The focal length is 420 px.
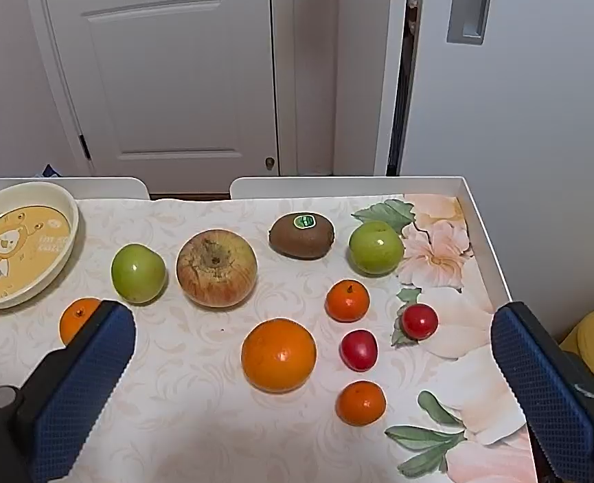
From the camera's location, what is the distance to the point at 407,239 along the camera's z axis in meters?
0.447

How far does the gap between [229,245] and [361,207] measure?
0.577 ft

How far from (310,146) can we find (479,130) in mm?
995

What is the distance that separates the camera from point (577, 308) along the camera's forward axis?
0.864 meters

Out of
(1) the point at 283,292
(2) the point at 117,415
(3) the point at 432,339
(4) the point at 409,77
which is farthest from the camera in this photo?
(4) the point at 409,77

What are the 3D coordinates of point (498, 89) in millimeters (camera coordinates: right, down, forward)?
(251, -182, 454)

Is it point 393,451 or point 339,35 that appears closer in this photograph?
point 393,451

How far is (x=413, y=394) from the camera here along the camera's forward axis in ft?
1.068

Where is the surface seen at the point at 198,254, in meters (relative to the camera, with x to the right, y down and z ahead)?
(-0.086, 0.012, 0.361)

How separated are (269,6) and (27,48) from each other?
816mm

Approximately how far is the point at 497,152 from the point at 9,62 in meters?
1.324

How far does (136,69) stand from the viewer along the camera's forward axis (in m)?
1.231

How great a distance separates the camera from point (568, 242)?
26.63 inches

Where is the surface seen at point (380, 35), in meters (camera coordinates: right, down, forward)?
(0.099, -0.243, 0.451)

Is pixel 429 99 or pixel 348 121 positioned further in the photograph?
pixel 348 121

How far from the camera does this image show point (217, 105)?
1337 mm

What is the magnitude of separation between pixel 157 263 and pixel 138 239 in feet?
0.284

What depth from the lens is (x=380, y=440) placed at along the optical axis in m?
0.300

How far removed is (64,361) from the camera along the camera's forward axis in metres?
0.080

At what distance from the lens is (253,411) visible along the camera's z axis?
32.2 cm

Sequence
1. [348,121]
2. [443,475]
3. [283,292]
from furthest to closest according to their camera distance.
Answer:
[348,121]
[283,292]
[443,475]

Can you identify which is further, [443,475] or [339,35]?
[339,35]

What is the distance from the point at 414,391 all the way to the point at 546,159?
41.7 cm
